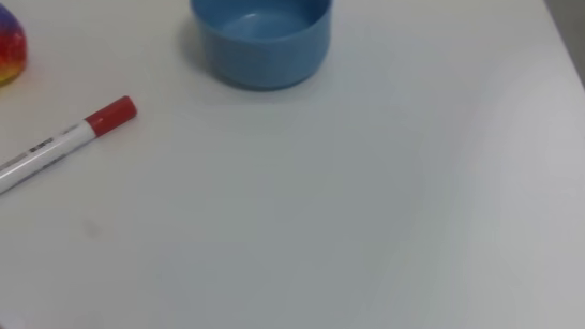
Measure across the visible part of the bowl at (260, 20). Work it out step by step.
Actual span ≈ 10.0 cm
Opposite edges: (199, 29), (330, 29)
Span in pixels = 330 − 199 = 131 px
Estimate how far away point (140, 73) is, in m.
0.54
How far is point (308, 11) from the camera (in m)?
0.56
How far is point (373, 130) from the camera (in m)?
0.51
